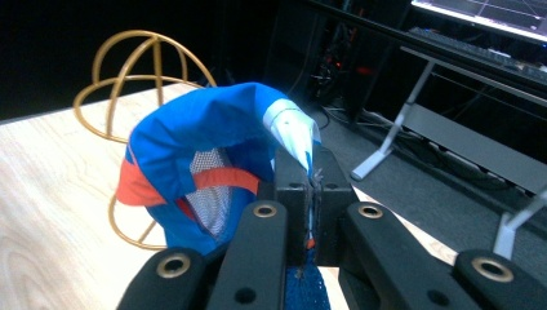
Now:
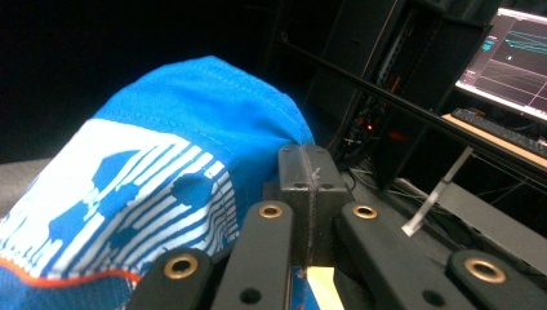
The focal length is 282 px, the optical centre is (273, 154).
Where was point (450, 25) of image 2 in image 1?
out of view
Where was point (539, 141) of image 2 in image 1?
[489, 49]
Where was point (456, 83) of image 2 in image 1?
[412, 2]
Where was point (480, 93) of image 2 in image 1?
[435, 9]
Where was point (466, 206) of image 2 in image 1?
[429, 124]
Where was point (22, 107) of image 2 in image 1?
out of view
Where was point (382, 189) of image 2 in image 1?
[353, 122]
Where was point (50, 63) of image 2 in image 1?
out of view
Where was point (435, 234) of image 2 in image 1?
[404, 157]
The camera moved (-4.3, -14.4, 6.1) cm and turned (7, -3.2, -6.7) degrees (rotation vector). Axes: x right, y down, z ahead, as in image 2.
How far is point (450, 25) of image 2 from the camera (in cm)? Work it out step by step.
Match in image 1: out of view, so can't triangulate
Estimated depth ≈ 148.5 cm
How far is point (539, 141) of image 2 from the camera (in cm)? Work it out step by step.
Match in image 1: (489, 49)
Lens distortion: small
Corrected for the turn = (489, 49) rotated by (-7, 3.2, 6.7) degrees = (517, 109)
Disparity in y = 109 - 141 = -32 px
Pixels from centre = 109 - 154 = -45 px
Depth = (focal length · move down - pixels from centre · move ahead) / disparity = (282 · (-14.4) - (-45) · 6.1) / (-32) = (-4060.8 - (-274.5)) / (-32) = -3786.3 / (-32) = 118.3 cm
